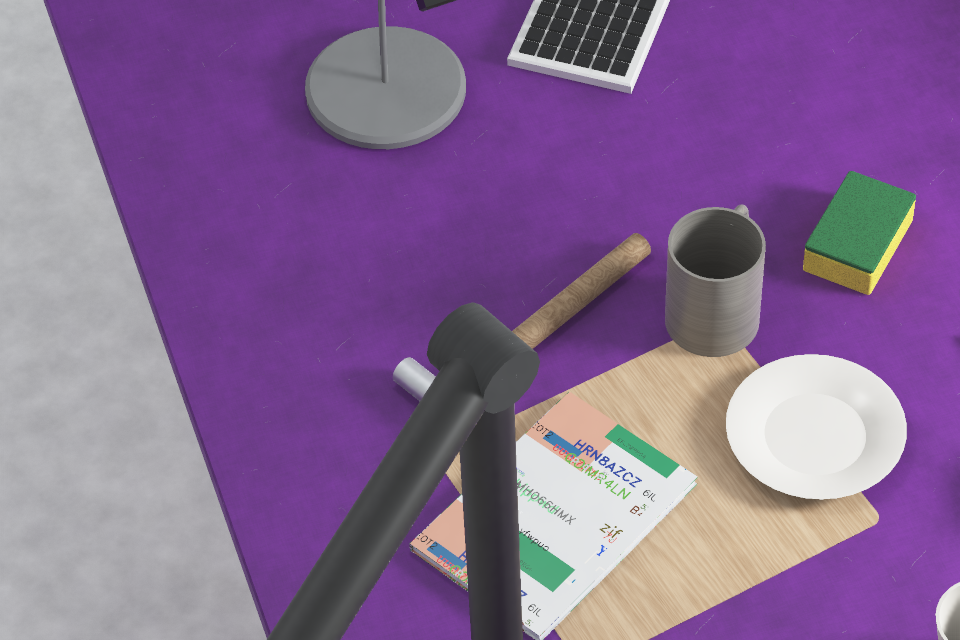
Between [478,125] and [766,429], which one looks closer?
[766,429]

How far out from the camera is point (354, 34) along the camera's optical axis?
2956 mm

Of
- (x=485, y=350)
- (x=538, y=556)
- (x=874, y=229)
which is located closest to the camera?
(x=485, y=350)

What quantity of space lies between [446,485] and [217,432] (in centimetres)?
21.9

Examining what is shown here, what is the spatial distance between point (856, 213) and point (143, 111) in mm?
717

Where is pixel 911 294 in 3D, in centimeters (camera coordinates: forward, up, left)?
(275.2, 2.4, -40.6)

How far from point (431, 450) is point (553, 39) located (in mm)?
1075

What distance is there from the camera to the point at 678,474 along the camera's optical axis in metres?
2.613

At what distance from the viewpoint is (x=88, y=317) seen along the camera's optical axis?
12.586 ft

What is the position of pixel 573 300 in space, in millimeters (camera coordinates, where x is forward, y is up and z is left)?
(2726, 18, -87)

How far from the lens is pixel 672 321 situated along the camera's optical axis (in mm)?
2705

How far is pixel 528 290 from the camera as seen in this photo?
2766 millimetres

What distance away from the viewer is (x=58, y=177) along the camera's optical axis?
13.093 ft

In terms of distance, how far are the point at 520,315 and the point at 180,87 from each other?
45.3 centimetres

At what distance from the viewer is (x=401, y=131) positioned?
287.2 cm

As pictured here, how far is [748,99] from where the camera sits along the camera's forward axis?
291.2cm

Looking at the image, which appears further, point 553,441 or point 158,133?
point 158,133
